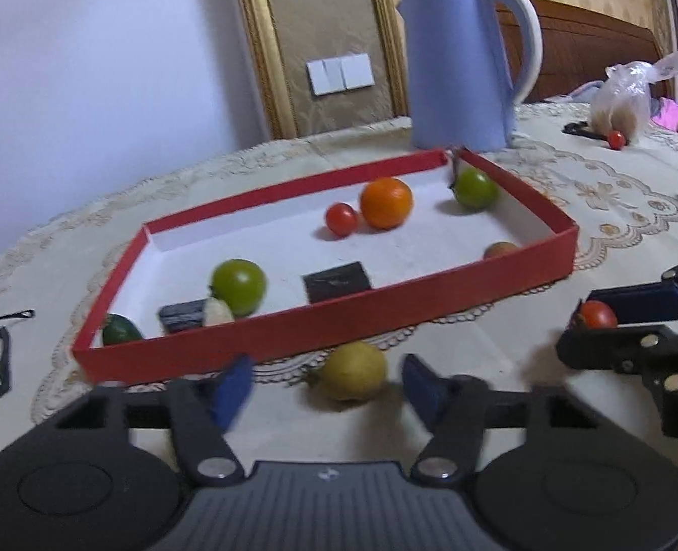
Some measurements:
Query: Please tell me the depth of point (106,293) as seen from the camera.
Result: Its depth is about 233 mm.
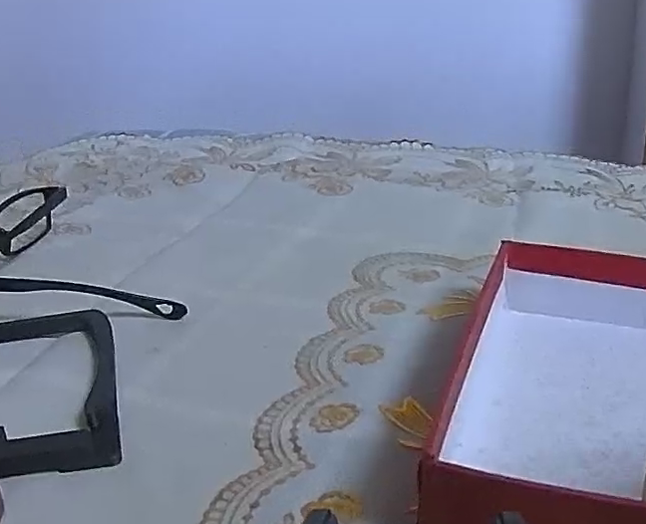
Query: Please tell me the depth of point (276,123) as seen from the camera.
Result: Its depth is about 1006 mm.
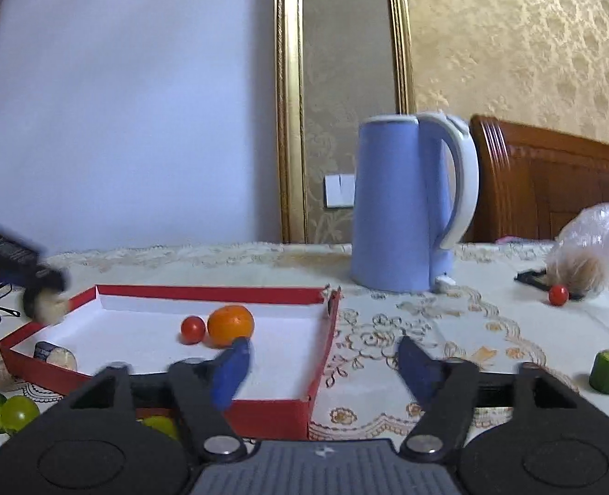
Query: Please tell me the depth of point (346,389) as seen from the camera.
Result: Its depth is about 243 mm.
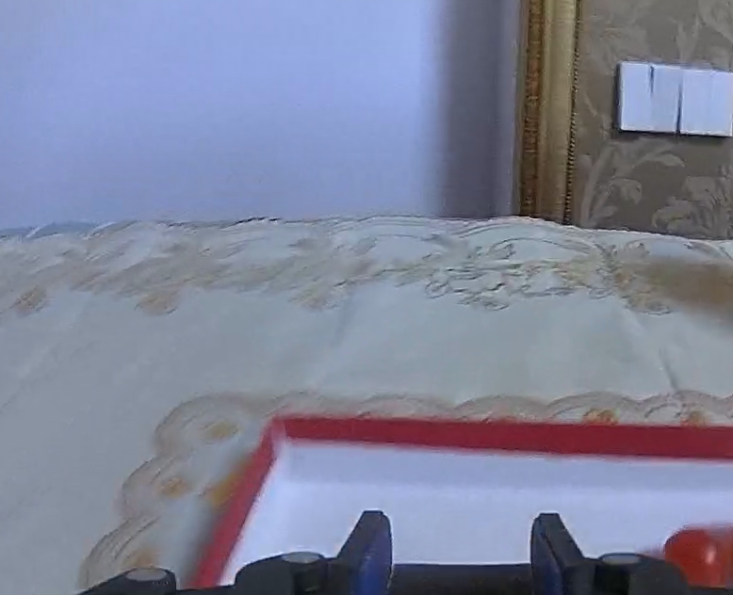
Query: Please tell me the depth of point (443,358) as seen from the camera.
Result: Its depth is about 428 mm.
